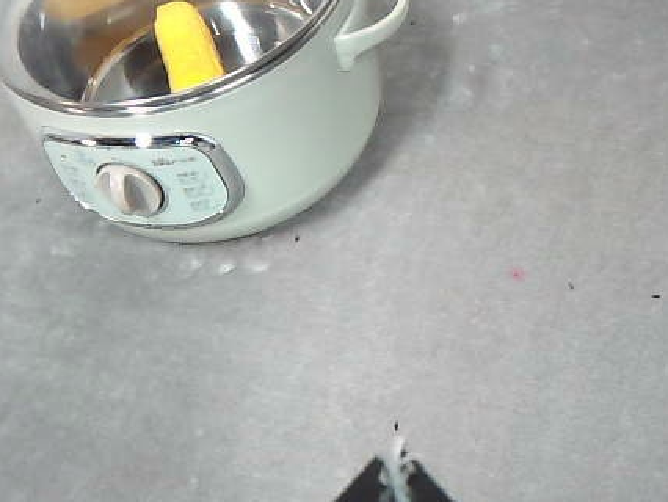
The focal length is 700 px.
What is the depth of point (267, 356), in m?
0.460
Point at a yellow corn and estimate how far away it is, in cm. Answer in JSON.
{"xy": [187, 44], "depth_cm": 49.9}
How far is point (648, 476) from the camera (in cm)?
39.4
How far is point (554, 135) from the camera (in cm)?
52.4
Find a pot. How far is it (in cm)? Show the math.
Location: (184, 127)
Edge pixels: (14, 102), (380, 102)
Span in pixels = 380 − 14 = 366 px
Real span ≈ 22.9 cm
Distance from the camera = focal length × real span / span in pixels = 700 × 22.9 / 366 = 43.8 cm
